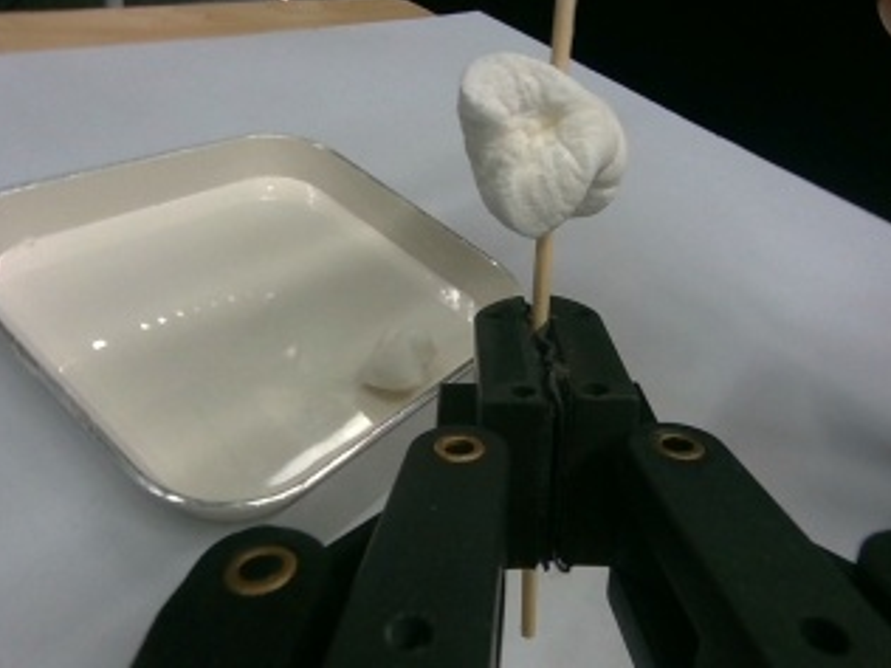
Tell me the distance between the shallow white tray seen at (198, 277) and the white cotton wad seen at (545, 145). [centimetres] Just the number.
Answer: 16.4
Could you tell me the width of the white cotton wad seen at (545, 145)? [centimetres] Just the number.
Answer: 2.5
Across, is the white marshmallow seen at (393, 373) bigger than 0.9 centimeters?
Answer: yep
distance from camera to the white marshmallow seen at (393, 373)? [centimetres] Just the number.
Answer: 21.2
